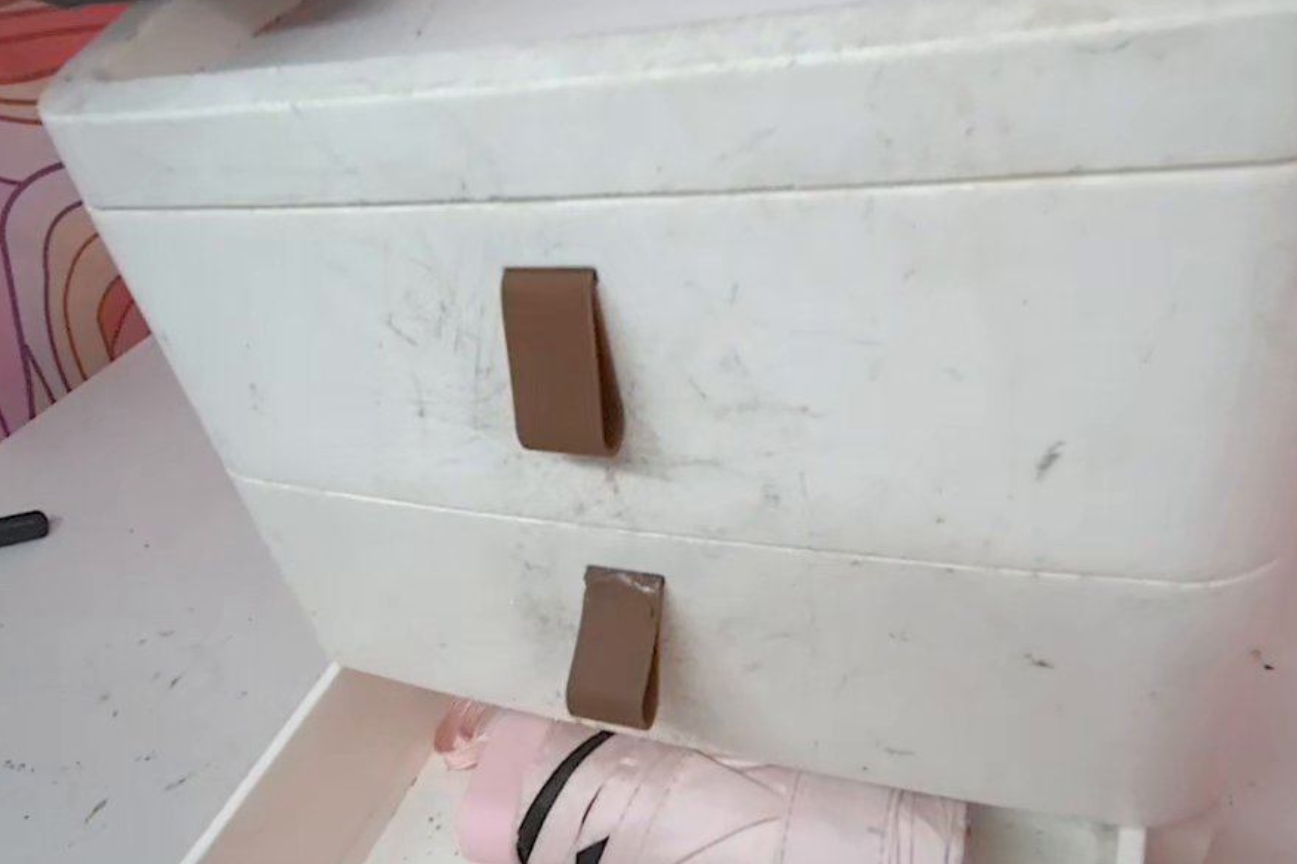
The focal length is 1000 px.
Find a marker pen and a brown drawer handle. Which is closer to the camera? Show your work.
Marker pen: at (14, 528), depth ≈ 56.9 cm
Brown drawer handle: at (566, 397), depth ≈ 20.4 cm
Compare the depths: 20.4 < 56.9
Closer to the camera: brown drawer handle
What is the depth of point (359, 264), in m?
0.21
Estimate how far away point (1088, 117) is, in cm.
13.7
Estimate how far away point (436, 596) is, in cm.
28.6
